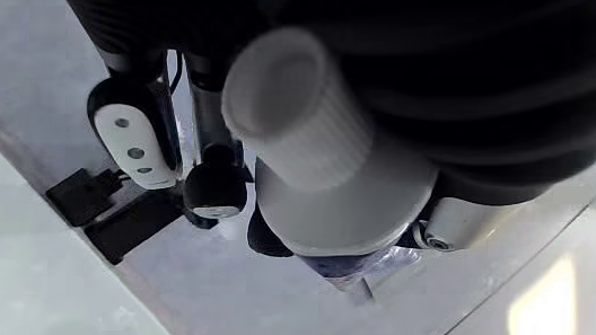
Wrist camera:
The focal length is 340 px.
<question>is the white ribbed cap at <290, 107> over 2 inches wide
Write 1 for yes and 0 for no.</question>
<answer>0</answer>
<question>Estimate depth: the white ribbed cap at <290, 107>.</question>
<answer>~6 centimeters</answer>
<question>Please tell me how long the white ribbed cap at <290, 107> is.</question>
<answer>~3 centimeters</answer>
